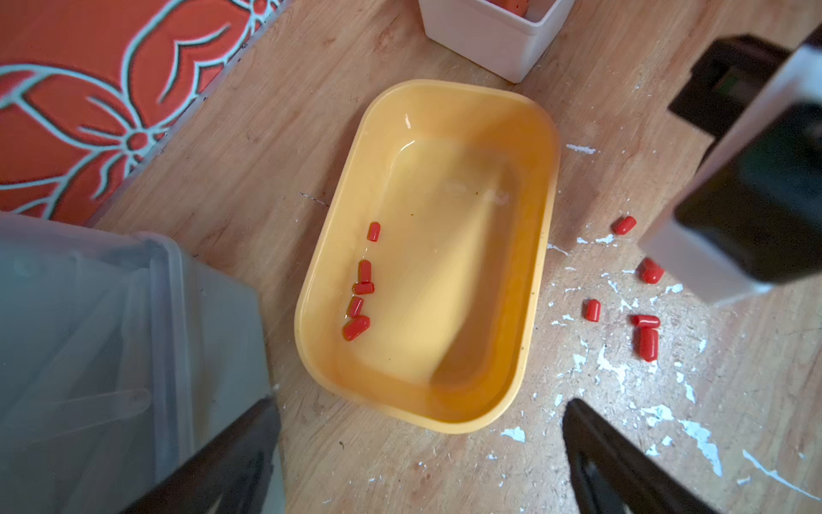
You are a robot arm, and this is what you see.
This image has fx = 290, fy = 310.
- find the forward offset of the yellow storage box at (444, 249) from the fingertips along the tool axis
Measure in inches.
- 7.3 in
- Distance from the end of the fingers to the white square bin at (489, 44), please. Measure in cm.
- 32.9 cm
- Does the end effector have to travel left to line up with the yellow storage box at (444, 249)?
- no
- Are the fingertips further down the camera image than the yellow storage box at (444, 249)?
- yes
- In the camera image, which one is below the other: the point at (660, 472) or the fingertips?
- the point at (660, 472)
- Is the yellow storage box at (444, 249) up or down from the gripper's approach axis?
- down
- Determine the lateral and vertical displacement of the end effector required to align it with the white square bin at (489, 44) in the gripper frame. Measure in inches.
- right 3.1 in, up 5.2 in
